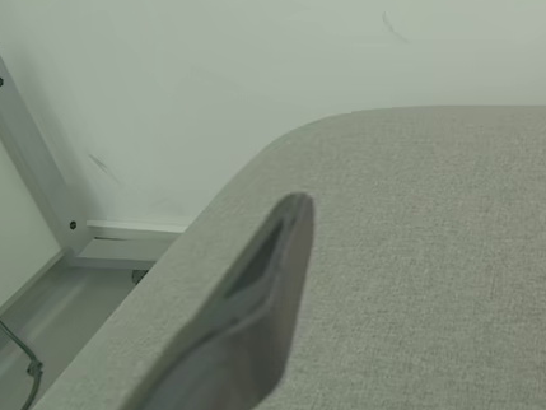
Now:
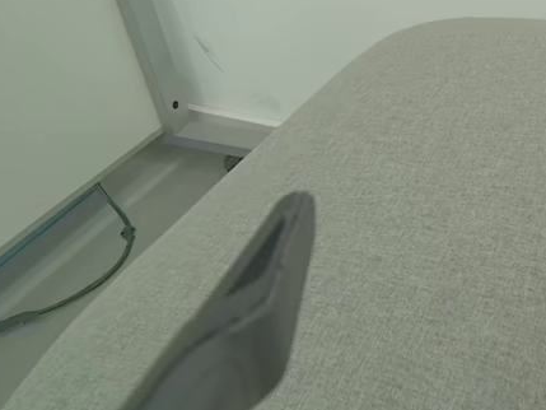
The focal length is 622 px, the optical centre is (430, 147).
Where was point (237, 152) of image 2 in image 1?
[143, 265]
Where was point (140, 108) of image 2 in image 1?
[35, 233]
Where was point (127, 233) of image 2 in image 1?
[34, 370]
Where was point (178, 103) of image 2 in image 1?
[76, 223]
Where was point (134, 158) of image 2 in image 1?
[35, 286]
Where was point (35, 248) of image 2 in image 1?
out of view
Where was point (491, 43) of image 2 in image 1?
[367, 143]
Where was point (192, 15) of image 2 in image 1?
[81, 131]
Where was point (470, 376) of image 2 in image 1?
out of view
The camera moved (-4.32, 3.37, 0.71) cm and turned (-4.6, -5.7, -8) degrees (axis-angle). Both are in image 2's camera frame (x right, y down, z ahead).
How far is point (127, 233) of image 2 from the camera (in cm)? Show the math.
In image 1: (34, 370)
Lens distortion: too large to triangulate
Depth ≈ 81.8 cm
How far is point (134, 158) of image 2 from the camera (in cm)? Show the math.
In image 1: (35, 286)
Lens distortion: too large to triangulate
Depth ≈ 86.8 cm
